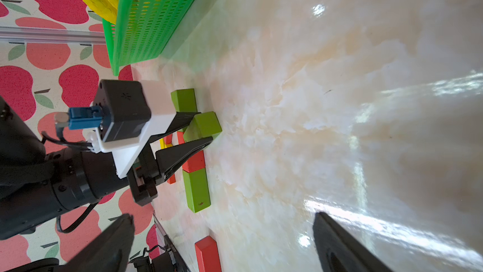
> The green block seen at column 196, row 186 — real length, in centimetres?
6 centimetres
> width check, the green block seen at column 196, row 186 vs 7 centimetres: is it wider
nope
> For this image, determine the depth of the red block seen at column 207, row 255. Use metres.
0.30 metres
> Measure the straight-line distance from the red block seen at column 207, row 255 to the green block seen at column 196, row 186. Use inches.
4 inches
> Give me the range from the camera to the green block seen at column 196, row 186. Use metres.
0.30 metres
